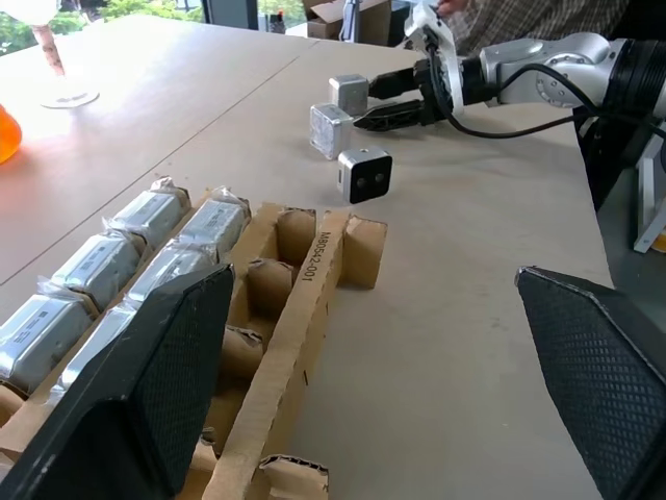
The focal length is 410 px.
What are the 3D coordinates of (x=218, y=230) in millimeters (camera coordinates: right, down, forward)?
(-66, -13, 233)

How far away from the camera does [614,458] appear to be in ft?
0.22

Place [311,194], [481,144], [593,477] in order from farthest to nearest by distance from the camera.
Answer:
[481,144] > [311,194] > [593,477]

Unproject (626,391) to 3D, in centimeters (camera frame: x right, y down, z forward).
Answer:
(4.5, 2.1, 6.3)

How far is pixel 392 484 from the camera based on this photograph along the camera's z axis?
0.18 metres

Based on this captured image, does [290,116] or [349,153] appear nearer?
[349,153]

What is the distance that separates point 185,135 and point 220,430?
1.085 ft

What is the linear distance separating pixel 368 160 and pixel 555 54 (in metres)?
0.21

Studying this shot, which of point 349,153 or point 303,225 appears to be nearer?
point 303,225

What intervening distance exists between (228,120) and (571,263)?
1.173ft

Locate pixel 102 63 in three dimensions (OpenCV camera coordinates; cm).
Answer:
(-32.7, -26.9, 57.4)

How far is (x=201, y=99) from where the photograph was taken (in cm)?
48.6

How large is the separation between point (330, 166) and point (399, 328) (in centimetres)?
18.7

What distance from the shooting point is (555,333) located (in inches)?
3.32

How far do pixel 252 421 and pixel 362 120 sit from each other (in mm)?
334

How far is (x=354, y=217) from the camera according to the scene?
0.812 feet

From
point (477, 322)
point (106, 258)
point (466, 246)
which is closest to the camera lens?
point (106, 258)

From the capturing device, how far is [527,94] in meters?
0.38

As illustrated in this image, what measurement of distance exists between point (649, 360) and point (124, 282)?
0.750 feet

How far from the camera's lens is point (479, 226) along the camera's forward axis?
315 millimetres

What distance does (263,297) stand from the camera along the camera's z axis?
228 millimetres

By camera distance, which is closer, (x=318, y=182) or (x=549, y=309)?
(x=549, y=309)

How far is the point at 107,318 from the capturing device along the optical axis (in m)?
0.18
